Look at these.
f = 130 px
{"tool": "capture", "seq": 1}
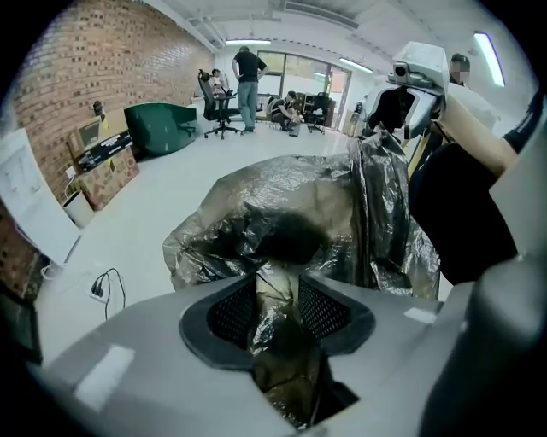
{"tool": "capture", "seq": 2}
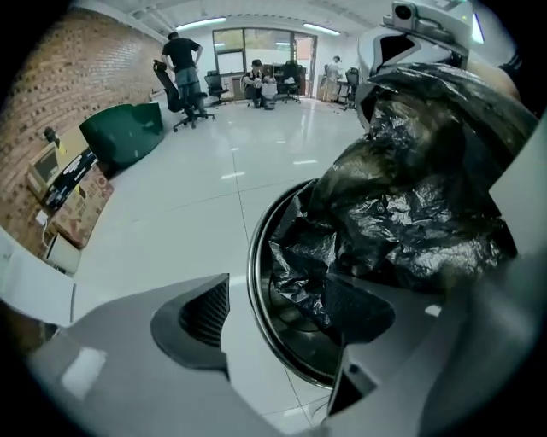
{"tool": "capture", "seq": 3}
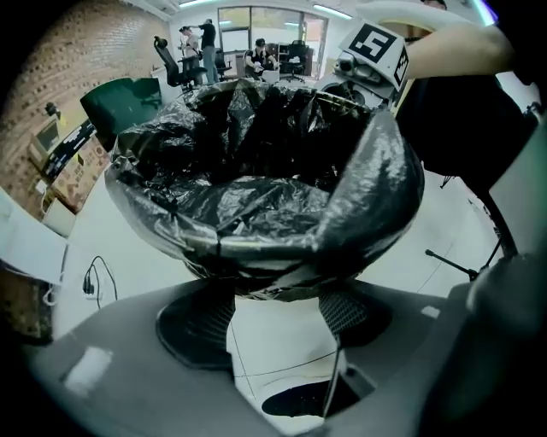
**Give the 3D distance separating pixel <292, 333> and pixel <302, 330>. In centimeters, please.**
2.3

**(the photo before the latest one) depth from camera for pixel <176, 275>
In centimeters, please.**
35.3

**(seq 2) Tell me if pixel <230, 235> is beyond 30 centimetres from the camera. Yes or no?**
yes

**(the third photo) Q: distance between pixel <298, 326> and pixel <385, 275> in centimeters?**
29.5

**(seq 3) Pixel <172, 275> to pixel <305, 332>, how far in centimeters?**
36.6

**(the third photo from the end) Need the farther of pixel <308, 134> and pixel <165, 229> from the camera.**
pixel <308, 134>

